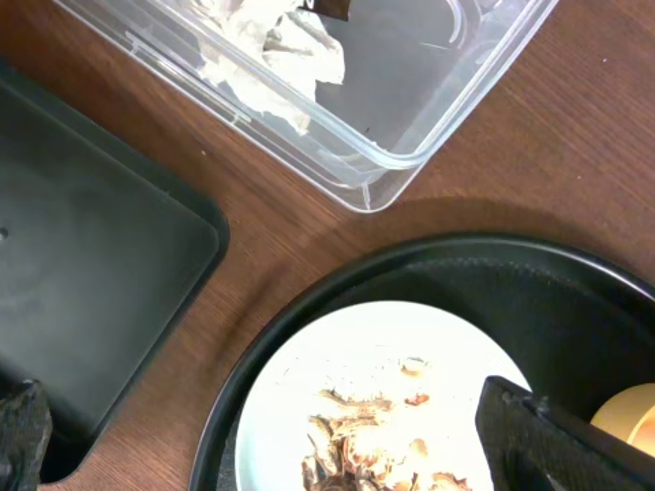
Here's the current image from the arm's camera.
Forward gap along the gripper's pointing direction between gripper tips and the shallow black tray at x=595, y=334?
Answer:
~16.5 centimetres
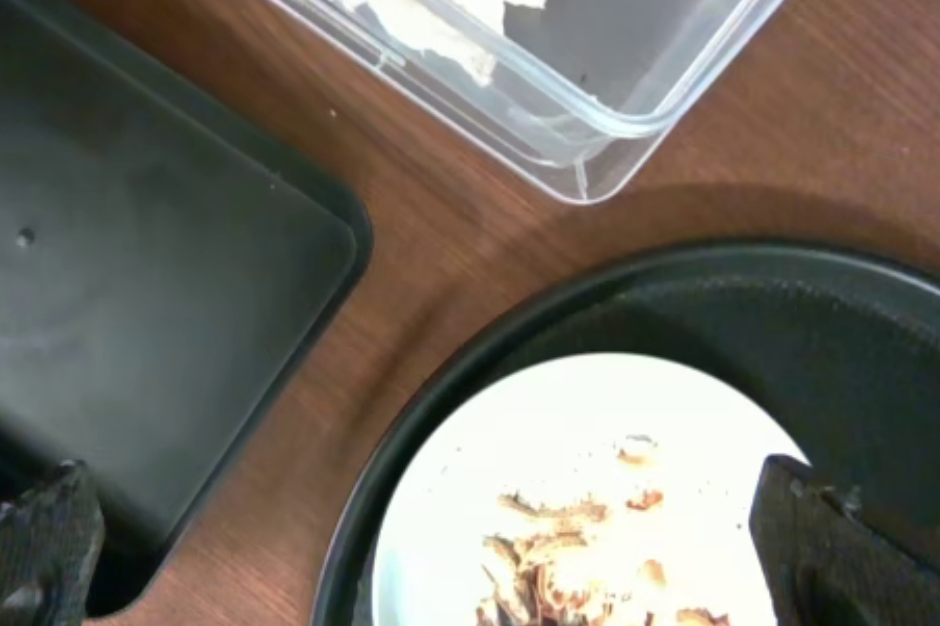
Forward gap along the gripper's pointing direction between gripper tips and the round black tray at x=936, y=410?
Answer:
~16.0 centimetres
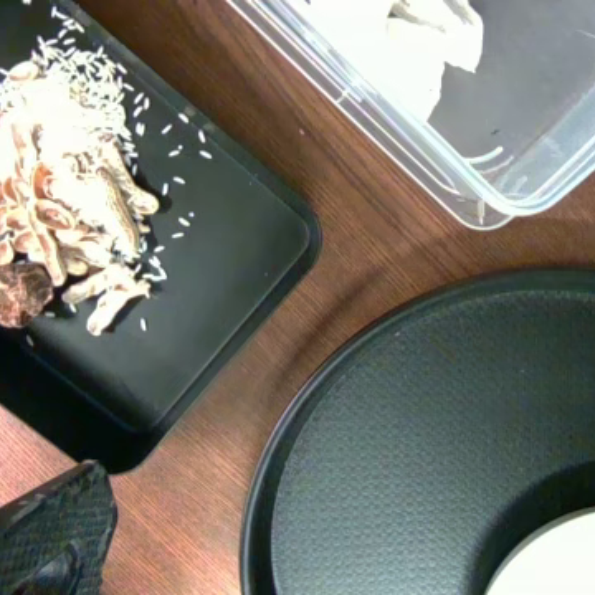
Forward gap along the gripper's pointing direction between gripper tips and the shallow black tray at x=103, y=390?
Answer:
~19.3 centimetres
